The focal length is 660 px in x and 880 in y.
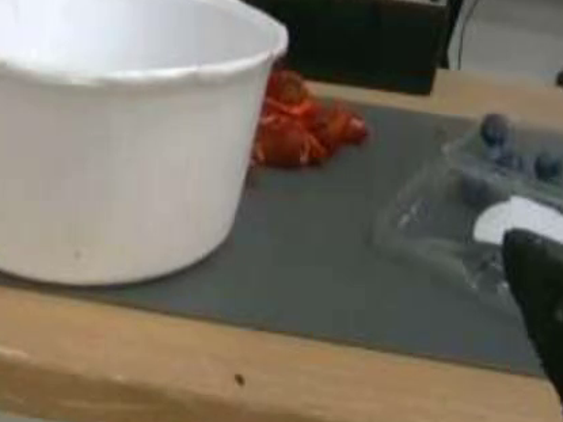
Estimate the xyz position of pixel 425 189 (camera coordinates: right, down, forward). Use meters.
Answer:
(0.099, -0.011, 0.493)

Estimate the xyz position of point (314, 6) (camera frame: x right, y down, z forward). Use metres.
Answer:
(0.032, -0.167, 0.739)

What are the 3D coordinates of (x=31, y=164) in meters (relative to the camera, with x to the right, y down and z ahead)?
(-0.114, -0.016, 0.290)

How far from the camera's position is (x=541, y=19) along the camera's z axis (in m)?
3.02

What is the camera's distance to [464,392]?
12.58 inches

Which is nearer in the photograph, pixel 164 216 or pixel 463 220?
pixel 164 216

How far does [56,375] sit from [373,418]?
13.7 cm

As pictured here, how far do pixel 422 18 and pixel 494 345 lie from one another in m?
0.45

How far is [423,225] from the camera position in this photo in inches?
17.97

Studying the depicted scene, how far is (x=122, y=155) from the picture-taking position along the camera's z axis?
29.7 centimetres

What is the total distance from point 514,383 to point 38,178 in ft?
0.77

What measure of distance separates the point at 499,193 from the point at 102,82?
31.4cm

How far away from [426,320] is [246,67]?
0.458ft

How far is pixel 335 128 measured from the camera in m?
0.55

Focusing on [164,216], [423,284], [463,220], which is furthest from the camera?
[463,220]

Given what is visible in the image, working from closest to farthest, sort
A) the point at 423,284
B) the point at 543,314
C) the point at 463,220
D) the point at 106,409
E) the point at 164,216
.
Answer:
the point at 543,314 → the point at 106,409 → the point at 164,216 → the point at 423,284 → the point at 463,220

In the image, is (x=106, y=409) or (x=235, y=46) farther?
(x=235, y=46)

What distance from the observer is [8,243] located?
30.9 cm

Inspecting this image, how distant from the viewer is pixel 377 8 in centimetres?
74.8

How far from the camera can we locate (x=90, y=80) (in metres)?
0.27

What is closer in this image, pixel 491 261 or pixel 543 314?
pixel 543 314

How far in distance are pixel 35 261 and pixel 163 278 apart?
68 mm

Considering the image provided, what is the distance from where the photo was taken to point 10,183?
0.29 metres
